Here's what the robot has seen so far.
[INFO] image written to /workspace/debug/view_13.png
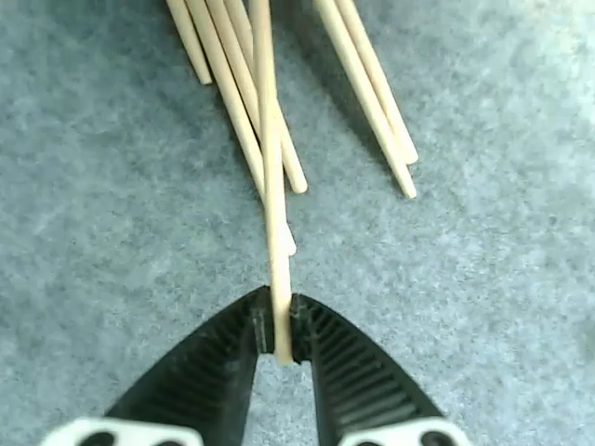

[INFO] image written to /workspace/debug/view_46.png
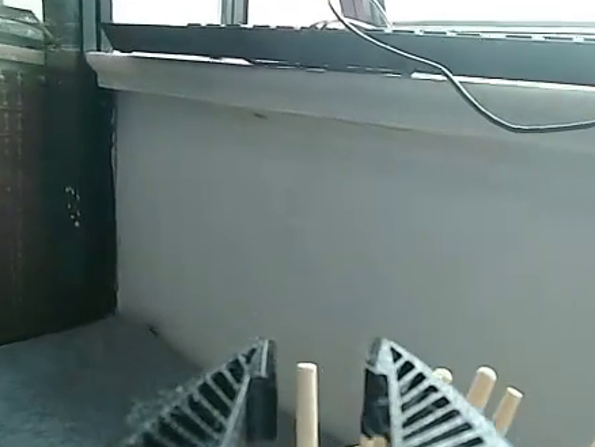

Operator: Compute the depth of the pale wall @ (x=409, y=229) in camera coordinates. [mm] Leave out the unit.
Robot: 416
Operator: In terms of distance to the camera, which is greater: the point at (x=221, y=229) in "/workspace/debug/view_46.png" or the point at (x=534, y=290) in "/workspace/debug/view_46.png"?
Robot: point at (x=221, y=229) in "/workspace/debug/view_46.png"
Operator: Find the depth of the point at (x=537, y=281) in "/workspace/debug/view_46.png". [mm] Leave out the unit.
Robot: 359
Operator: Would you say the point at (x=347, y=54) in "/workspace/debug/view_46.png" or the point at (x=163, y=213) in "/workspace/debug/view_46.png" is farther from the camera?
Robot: point at (x=163, y=213) in "/workspace/debug/view_46.png"
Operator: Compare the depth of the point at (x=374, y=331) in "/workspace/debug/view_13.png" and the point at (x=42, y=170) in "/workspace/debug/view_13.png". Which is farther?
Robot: point at (x=374, y=331) in "/workspace/debug/view_13.png"
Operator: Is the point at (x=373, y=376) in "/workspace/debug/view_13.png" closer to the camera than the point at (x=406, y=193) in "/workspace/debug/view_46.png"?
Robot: Yes
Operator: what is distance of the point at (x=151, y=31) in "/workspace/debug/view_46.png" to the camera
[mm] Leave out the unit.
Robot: 499
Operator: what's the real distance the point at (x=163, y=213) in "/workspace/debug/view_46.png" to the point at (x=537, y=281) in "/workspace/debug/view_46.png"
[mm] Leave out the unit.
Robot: 372
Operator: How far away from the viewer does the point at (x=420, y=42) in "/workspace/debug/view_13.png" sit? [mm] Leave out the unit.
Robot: 152
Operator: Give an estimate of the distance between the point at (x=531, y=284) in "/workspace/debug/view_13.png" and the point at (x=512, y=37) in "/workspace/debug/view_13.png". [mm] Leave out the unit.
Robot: 99
